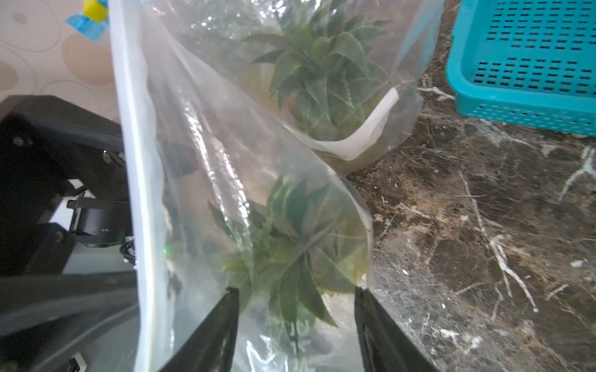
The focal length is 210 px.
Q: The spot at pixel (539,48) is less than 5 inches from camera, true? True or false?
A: False
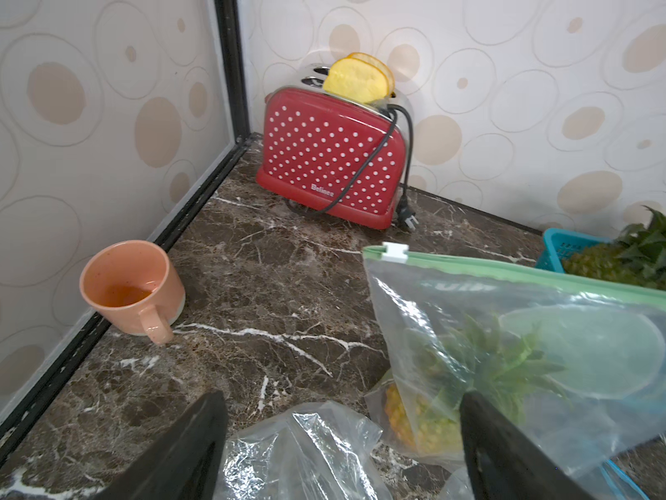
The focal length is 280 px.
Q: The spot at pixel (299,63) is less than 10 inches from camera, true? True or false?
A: False
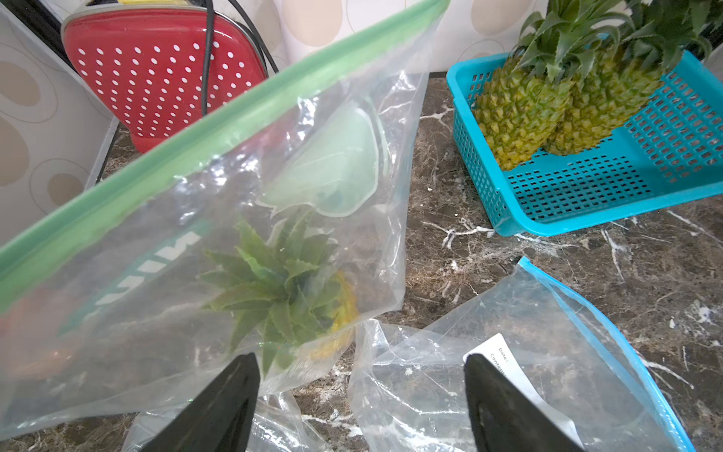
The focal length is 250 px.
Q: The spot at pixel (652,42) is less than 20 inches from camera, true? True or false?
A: True
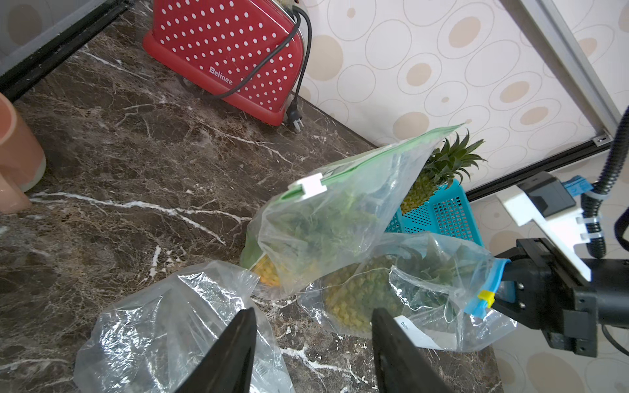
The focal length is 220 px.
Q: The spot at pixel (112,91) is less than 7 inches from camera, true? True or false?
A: False
